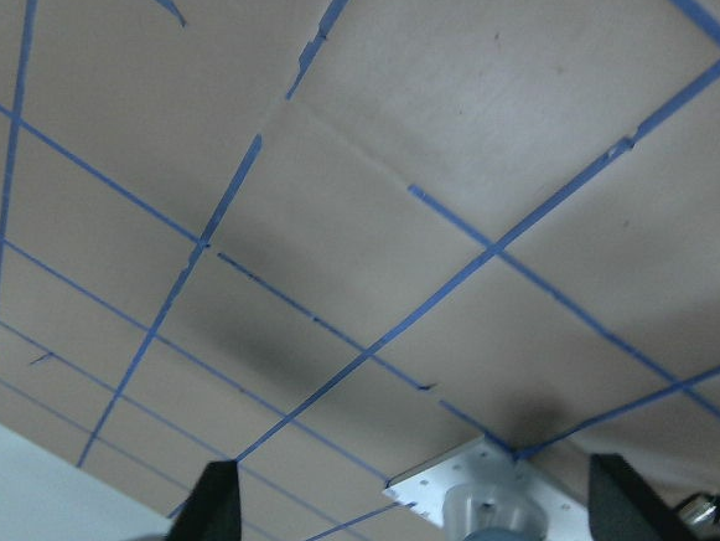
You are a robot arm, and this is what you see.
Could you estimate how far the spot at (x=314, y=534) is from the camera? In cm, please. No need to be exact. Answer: approximately 115 cm
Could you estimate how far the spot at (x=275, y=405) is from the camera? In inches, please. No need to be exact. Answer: approximately 34 in
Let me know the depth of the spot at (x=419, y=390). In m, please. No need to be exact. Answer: approximately 0.73 m
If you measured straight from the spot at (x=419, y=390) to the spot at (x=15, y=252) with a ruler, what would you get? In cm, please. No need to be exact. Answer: approximately 59 cm
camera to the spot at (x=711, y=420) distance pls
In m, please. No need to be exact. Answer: approximately 0.60 m
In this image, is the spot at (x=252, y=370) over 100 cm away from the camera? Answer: no
